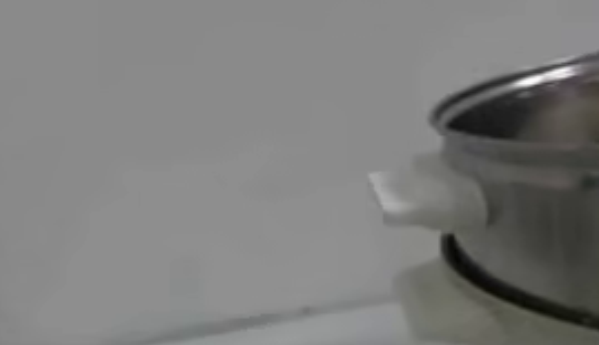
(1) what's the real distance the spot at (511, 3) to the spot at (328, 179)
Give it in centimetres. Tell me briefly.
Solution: Best guess: 22.0 centimeters.
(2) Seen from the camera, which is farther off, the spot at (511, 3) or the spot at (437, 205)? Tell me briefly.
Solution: The spot at (511, 3) is more distant.
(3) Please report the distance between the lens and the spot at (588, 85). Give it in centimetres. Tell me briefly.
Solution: Looks like 49.2 centimeters.
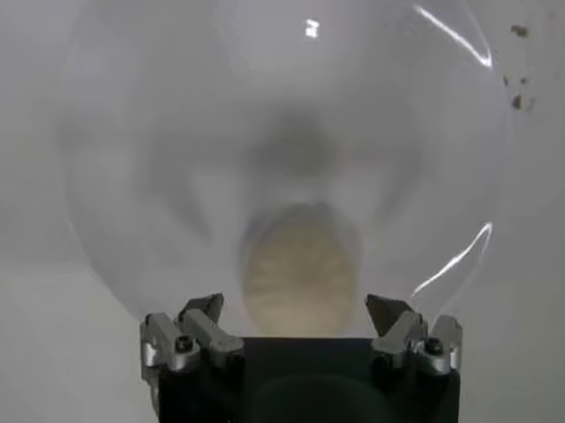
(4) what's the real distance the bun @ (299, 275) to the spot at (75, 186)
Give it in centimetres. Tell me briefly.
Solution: Best guess: 17.1 centimeters.
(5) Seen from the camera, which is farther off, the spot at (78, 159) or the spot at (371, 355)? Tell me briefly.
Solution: The spot at (78, 159) is more distant.
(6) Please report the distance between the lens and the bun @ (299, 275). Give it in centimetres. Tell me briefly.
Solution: Looks like 28.3 centimeters.
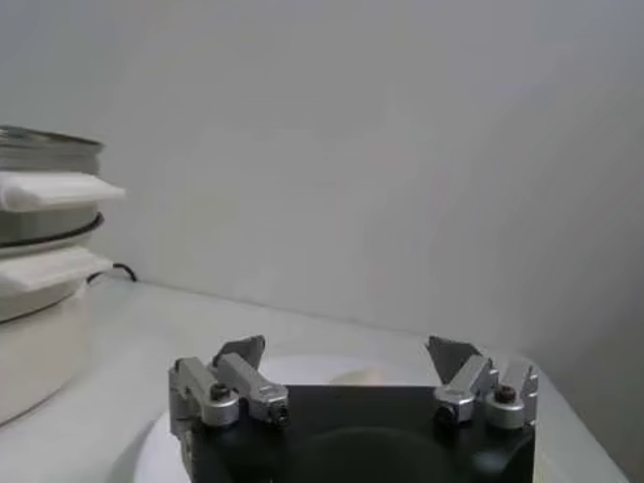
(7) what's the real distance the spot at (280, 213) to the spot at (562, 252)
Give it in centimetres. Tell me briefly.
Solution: Best guess: 39.5 centimeters.
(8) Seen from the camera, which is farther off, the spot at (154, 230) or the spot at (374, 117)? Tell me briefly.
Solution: The spot at (154, 230) is more distant.
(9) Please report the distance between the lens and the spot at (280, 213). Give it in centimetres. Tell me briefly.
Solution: Looks like 63.5 centimeters.
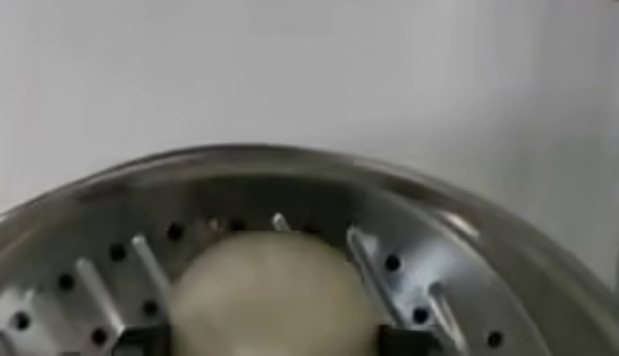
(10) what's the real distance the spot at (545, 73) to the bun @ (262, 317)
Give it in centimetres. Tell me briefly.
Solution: Best guess: 29.1 centimeters.
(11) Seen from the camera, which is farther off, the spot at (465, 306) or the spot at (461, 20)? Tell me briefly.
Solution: The spot at (461, 20) is more distant.
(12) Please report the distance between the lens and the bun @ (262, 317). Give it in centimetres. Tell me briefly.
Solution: Looks like 21.8 centimeters.
